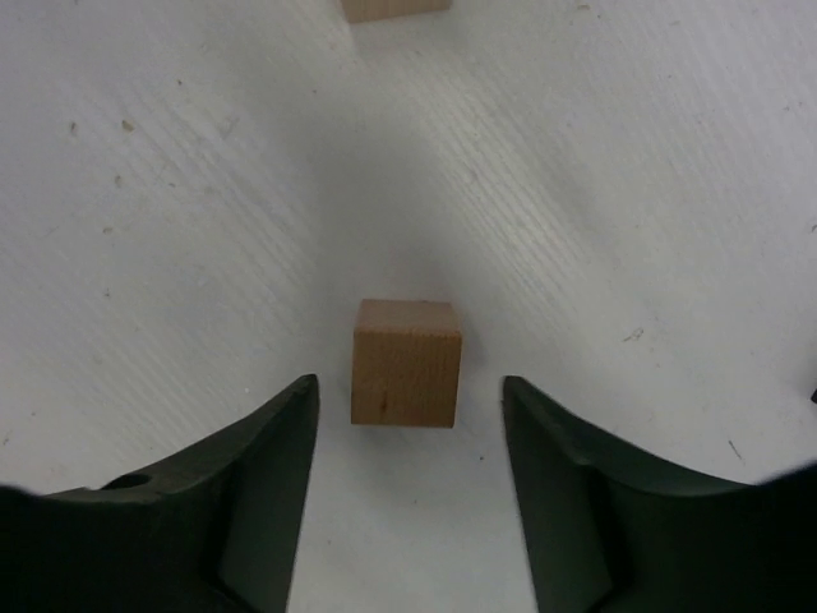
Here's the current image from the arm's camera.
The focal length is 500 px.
Quick check: the tan cube at (406, 341) wider than 0.01m? Reply YES or NO.

YES.

What depth does the camera see the tan cube at (406, 341) at?

0.134m.

